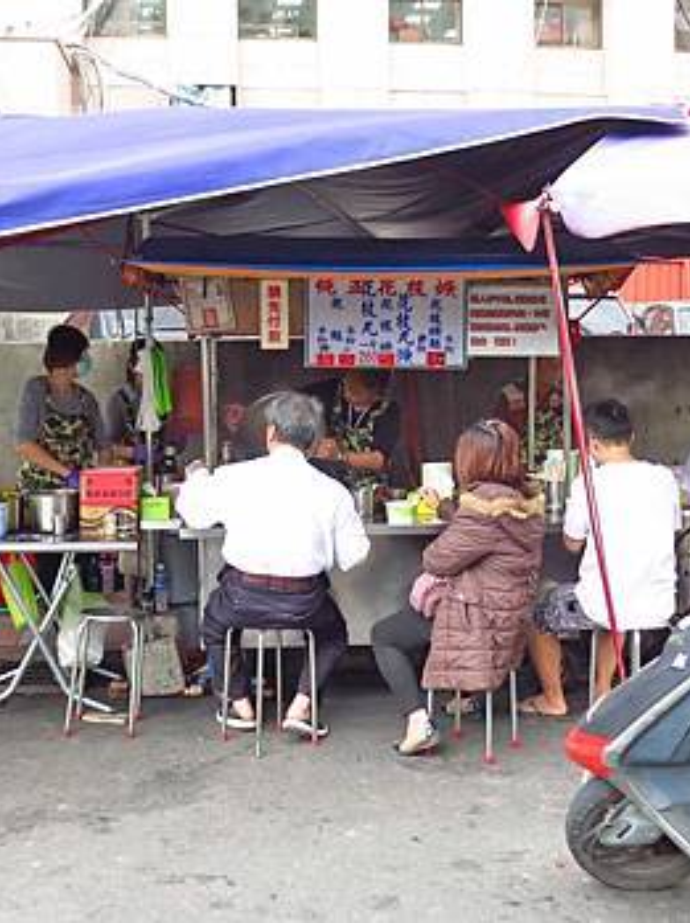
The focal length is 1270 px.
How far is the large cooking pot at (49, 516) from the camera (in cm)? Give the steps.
Edge pixels: (21, 510), (77, 510)
Actual size ~ 24.5 cm
Size in the image = 77 - 21 = 56 px
Depth = focal length * actual size / size in the image = 1270 * 24.5 / 56 = 555.6 cm
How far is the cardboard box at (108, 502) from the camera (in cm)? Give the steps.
Edge pixels: (108, 466), (108, 539)
Actual size ~ 31.9 cm
Size in the image = 539 - 466 = 73 px
Depth = focal length * actual size / size in the image = 1270 * 31.9 / 73 = 555.0 cm
